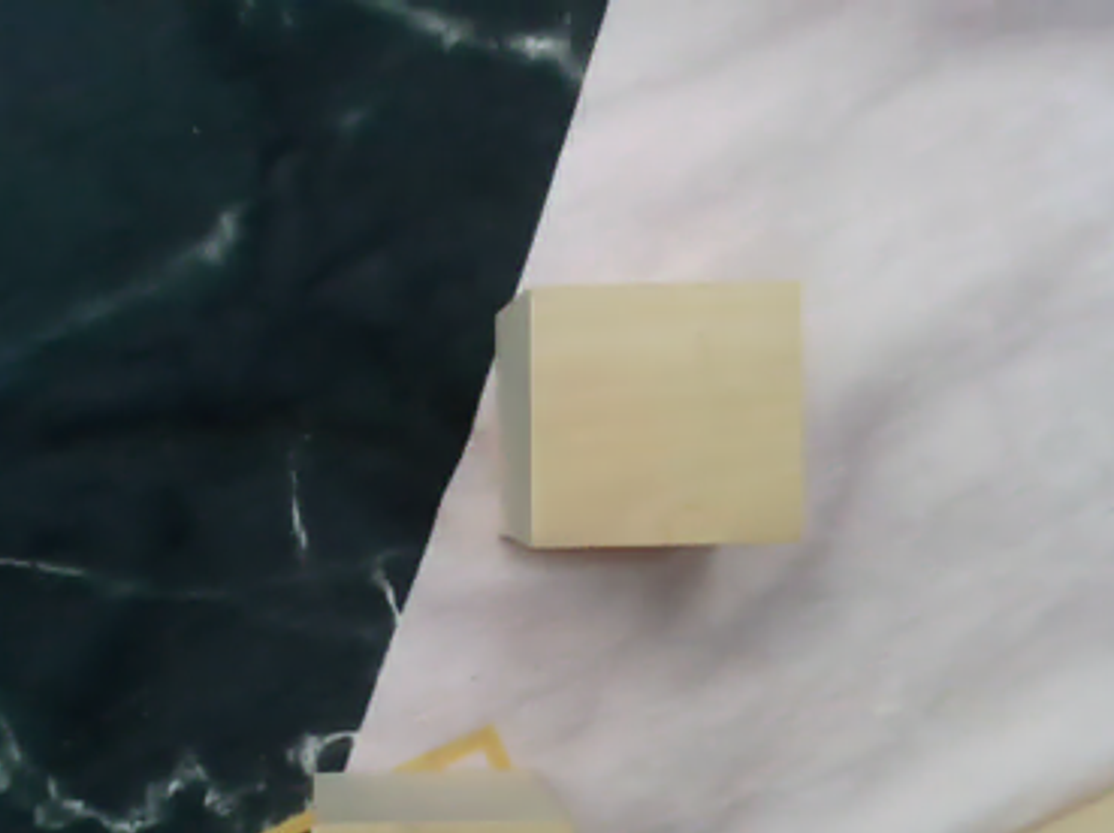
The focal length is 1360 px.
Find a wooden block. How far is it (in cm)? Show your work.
Position in the image: (650, 372)
Edge pixels: (647, 284), (652, 544)
Size in the image = √((652 - 647)² + (544 - 284)²) = 260 px
Actual size ≈ 4.7 cm
Depth = focal length · actual size / size in the image = 1360 · 4.7 / 260 = 24.6 cm
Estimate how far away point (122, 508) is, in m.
0.290
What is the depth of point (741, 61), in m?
0.293
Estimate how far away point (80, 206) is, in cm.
28.5
